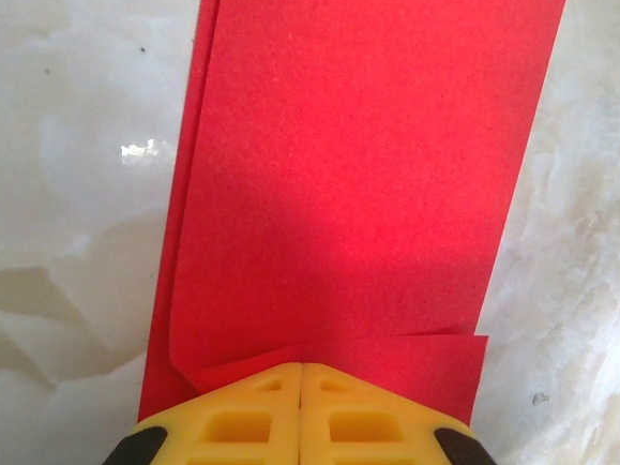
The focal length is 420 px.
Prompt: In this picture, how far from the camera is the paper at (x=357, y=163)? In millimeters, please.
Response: 90 mm

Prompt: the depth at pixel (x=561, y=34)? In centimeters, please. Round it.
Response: 12 cm

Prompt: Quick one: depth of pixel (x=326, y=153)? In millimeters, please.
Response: 85 mm

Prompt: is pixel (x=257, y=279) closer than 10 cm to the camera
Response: Yes

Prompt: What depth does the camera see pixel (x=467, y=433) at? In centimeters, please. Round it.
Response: 6 cm

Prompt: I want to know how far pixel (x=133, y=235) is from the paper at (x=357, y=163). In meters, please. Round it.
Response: 0.05 m

